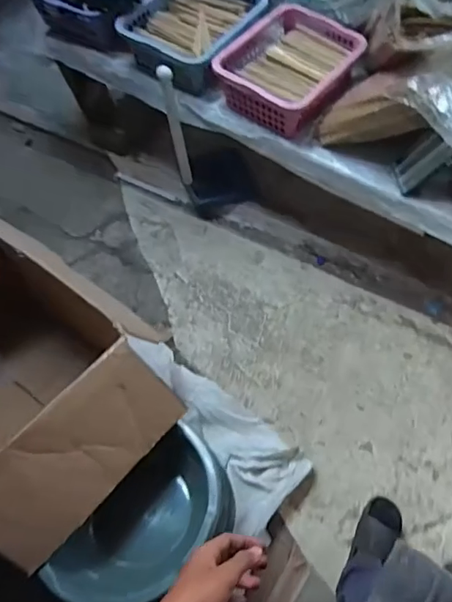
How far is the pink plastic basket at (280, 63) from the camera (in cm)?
151.1
